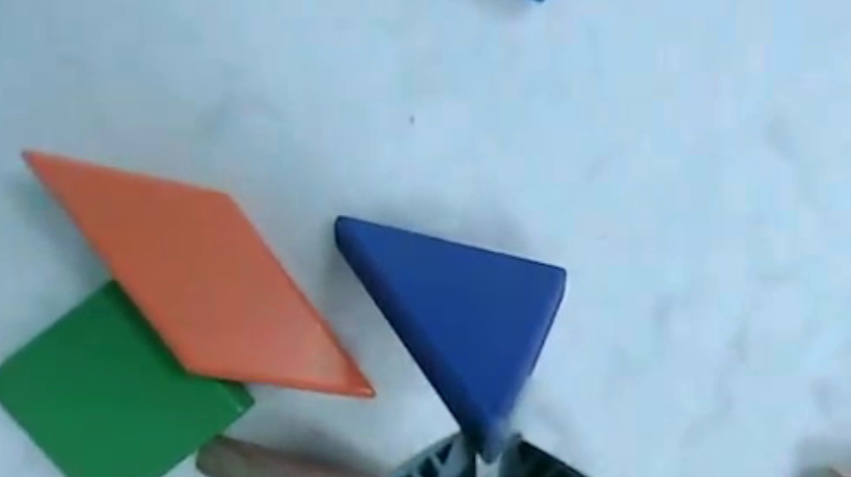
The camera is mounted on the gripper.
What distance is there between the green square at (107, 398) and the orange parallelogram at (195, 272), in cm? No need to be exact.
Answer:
3 cm.
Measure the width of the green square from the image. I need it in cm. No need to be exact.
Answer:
3 cm.
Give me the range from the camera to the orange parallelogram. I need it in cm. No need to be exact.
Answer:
14 cm.
